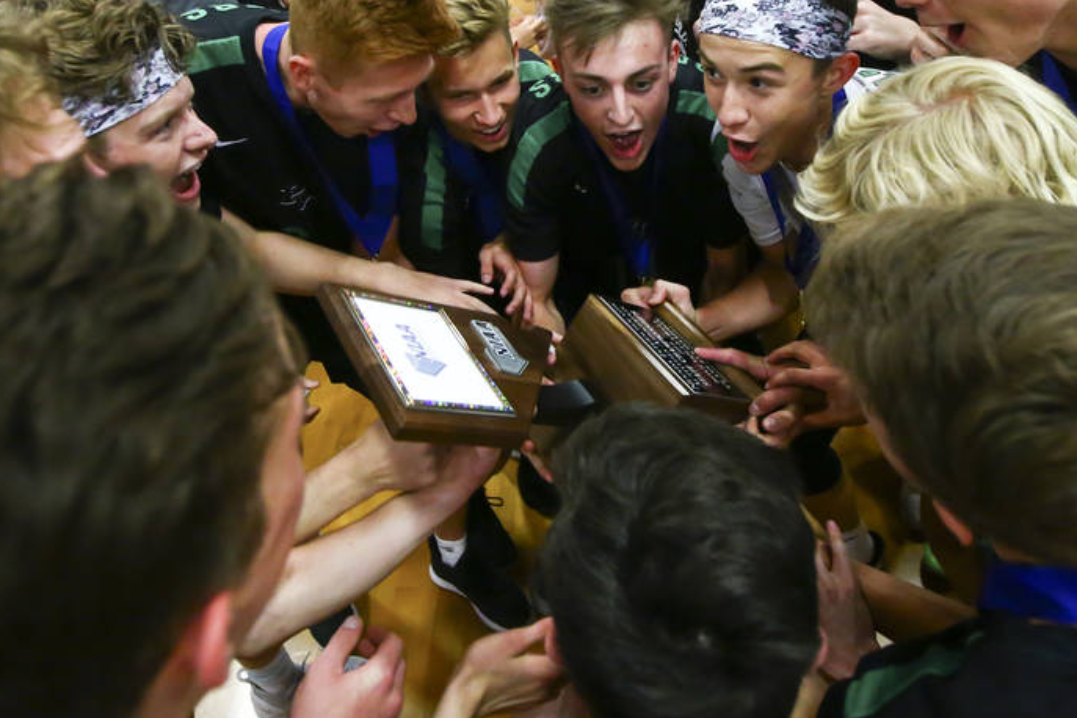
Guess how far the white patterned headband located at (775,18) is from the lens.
114.6 cm
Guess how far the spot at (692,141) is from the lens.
135.5 cm
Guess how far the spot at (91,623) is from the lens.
47.8 cm
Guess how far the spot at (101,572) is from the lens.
47.3 cm
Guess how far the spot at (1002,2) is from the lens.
96.5 cm
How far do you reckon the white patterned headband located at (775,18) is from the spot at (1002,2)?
27.3 cm
